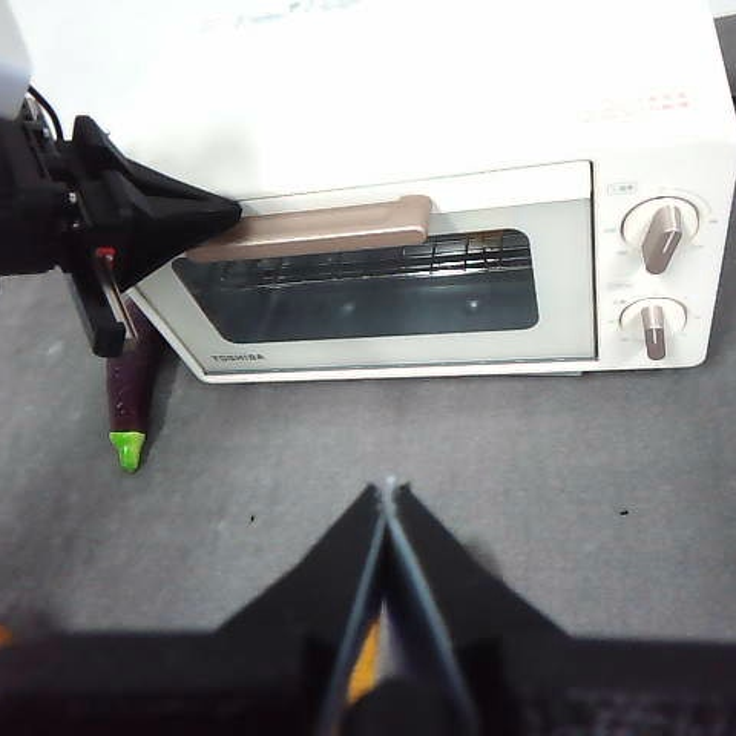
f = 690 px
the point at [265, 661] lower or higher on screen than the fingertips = Lower
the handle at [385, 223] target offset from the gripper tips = Left by 3 mm, up by 14 mm and forward by 233 mm
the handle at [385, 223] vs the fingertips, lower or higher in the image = Higher
